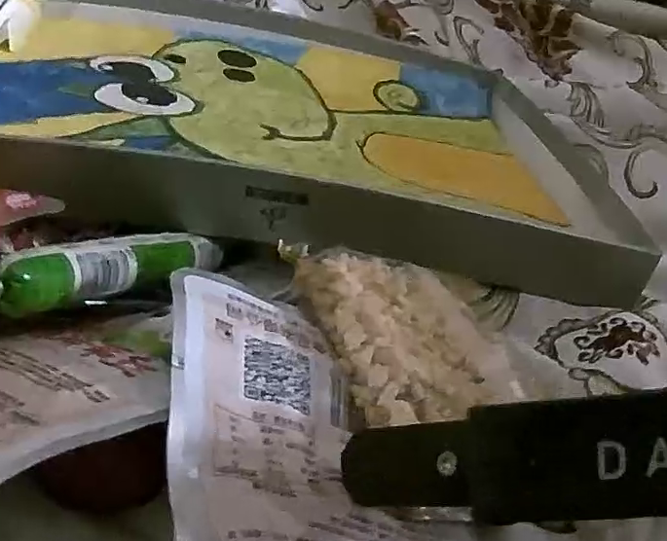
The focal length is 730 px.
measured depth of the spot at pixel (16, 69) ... 385 millimeters.
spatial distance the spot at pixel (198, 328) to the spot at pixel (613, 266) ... 211 millimeters.
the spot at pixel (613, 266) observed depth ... 317 millimeters.
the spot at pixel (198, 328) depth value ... 184 millimeters.
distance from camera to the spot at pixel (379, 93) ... 486 millimeters.
